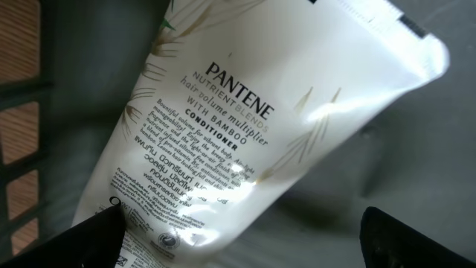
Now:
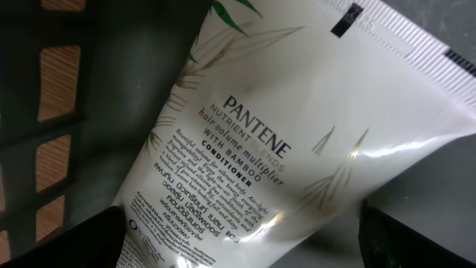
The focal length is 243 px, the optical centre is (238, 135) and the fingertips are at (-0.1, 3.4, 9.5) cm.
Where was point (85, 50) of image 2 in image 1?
[45, 6]
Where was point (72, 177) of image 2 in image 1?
[44, 150]
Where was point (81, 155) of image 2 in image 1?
[52, 127]
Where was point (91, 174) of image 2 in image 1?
[65, 148]
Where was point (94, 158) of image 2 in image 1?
[66, 131]
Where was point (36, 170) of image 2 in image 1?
[2, 141]
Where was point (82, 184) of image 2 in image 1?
[56, 158]
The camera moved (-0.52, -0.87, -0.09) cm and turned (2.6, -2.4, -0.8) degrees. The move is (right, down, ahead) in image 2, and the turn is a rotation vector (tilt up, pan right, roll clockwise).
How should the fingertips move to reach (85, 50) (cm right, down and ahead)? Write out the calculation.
In image 1: (45, 6)
Lens distortion: small
Corrected for the turn = (45, 6) rotated by (-2.6, 2.4, 0.8) degrees = (67, 21)
Disparity in y = 21 - 50 = -29 px
Pixels from centre = 21 - 135 = -114 px
Depth = (focal length × move down - pixels from centre × move ahead) / disparity = (243 × (-0.87) - (-114) × (-0.09)) / (-29) = (-211.41 - 10.26) / (-29) = -221.67 / (-29) = 7.6 cm
Right of the camera = (x - centre x) × depth / focal length = (85 - 238) × 7.6 / 243 = -4.8 cm
Down from the camera = (y - centre y) × depth / focal length = (50 - 135) × 7.6 / 243 = -2.7 cm
From the fingertips = (right, down, depth) - fingertips = (-4.8, -2.7, 7.6) - (-0.1, 3.4, 9.5) = (-4.7, -6.1, -1.9) cm
Between the fingers? no
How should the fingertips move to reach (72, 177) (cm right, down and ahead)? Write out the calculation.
In image 1: (44, 150)
Lens distortion: small
Corrected for the turn = (44, 150) rotated by (-2.6, 2.4, 0.8) degrees = (59, 158)
Disparity in y = 158 - 177 = -19 px
Pixels from centre = 158 - 135 = 23 px
Depth = (focal length × move down - pixels from centre × move ahead) / disparity = (243 × (-0.87) - 23 × (-0.09)) / (-19) = (-211.41 - (-2.07)) / (-19) = -209.34 / (-19) = 11.0 cm
Right of the camera = (x - centre x) × depth / focal length = (72 - 238) × 11.0 / 243 = -7.5 cm
Down from the camera = (y - centre y) × depth / focal length = (177 - 135) × 11.0 / 243 = 1.9 cm
From the fingertips = (right, down, depth) - fingertips = (-7.5, 1.9, 11.0) - (-0.1, 3.4, 9.5) = (-7.4, -1.5, 1.5) cm
Between the fingers? no
